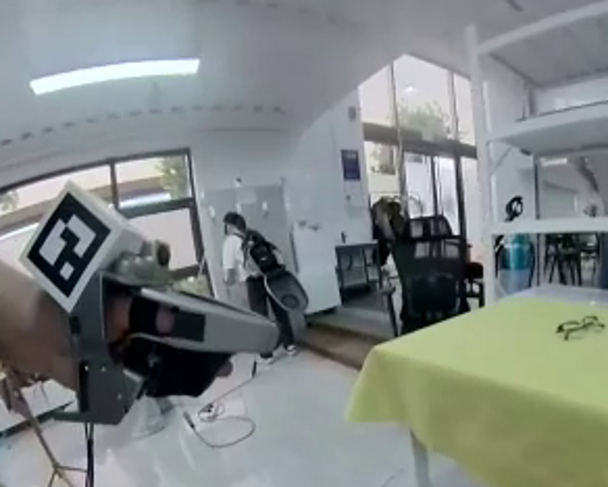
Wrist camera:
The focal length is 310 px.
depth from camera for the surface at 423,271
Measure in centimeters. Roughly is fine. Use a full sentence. The distance between the lens and the surface at 423,271 is 204 centimeters.
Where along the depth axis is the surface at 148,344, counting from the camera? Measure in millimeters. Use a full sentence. Looking through the camera, the surface at 148,344 is about 223 millimeters away.
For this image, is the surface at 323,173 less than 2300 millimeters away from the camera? No
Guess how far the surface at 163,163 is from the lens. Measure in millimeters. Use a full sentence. In camera coordinates, the surface at 163,163 has a depth of 4328 millimeters.
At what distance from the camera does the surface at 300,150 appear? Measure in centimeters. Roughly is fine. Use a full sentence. The range from the camera to the surface at 300,150 is 469 centimeters.
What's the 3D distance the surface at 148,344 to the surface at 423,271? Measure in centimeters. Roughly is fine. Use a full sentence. The vector from the surface at 148,344 to the surface at 423,271 has a length of 203 centimeters.
